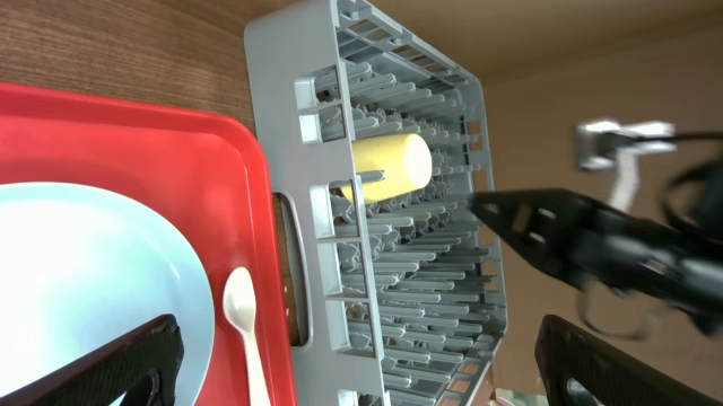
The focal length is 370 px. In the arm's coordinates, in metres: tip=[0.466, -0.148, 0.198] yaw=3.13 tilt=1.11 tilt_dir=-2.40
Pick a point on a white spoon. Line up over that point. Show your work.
White spoon: pixel (240, 298)
Where the gripper would land: (66, 300)
Gap right in the image ≈ 0.119 m
Gap up in the image ≈ -0.003 m
Image right, in the arm's axes = (cos(yaw), sin(yaw)) = (cos(3.13), sin(3.13)) = (-1.000, 0.012)
Image up, in the arm's axes = (-sin(yaw), cos(yaw)) = (-0.012, -1.000)
Move = gap right × image right + gap up × image up = 0.119 × (-1.000, 0.012) + (-0.003) × (-0.012, -1.000) = (-0.119, 0.004) m
Target = tip + move = (0.466, -0.148) + (-0.119, 0.004) = (0.347, -0.144) m
Distance to move = √((-0.119)² + 0.004²) = 0.119 m
Lined up before the move (within 0.02 m)? 0.119 ≥ 0.02, so no
